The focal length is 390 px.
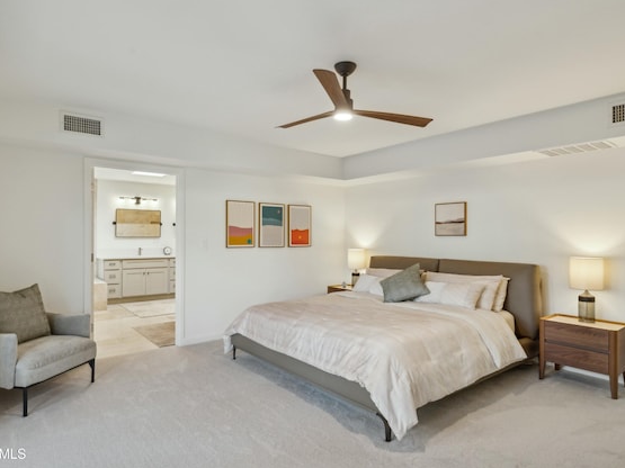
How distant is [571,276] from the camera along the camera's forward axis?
3849 mm

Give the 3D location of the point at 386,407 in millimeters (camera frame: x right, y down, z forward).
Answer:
(491, 1153, 2608)

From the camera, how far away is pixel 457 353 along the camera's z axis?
3182mm

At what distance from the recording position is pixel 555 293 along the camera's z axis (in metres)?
4.23

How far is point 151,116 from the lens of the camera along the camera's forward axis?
4.13 meters

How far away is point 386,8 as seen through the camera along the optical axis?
217 centimetres

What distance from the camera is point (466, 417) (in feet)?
9.88

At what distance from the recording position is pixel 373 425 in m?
2.88

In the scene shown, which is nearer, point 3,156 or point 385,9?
point 385,9

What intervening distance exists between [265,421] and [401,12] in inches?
113

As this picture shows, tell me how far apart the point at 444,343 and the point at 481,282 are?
1.44 meters

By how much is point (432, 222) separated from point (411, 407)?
3216mm

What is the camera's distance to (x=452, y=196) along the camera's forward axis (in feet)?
17.0

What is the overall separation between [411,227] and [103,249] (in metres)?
6.10

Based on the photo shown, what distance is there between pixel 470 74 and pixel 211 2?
1.99m

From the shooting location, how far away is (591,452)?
8.36 ft

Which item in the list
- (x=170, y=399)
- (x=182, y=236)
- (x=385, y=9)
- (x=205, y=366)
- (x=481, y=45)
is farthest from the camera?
(x=182, y=236)

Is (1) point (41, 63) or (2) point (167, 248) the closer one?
(1) point (41, 63)

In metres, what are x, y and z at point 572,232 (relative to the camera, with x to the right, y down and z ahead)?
(2.68, -0.02, 4.11)

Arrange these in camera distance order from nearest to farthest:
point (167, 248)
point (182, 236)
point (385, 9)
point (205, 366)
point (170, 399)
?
point (385, 9) < point (170, 399) < point (205, 366) < point (182, 236) < point (167, 248)

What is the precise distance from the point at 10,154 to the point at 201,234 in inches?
84.4

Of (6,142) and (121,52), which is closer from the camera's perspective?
(121,52)

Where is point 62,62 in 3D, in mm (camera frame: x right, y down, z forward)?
(-1813, -1244, 2822)
